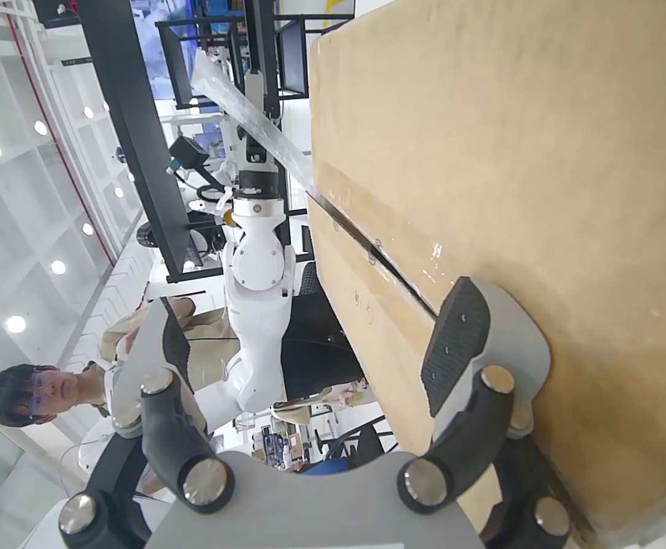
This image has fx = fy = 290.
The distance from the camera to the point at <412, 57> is 4.2 inches.
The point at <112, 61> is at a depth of 22.2 inches.
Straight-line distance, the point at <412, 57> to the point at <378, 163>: 2.1 inches.
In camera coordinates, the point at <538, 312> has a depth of 3.2 inches.
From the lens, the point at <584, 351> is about 2.9 inches away.
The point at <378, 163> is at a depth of 6.0 inches.
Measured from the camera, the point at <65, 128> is 156.4 inches away.
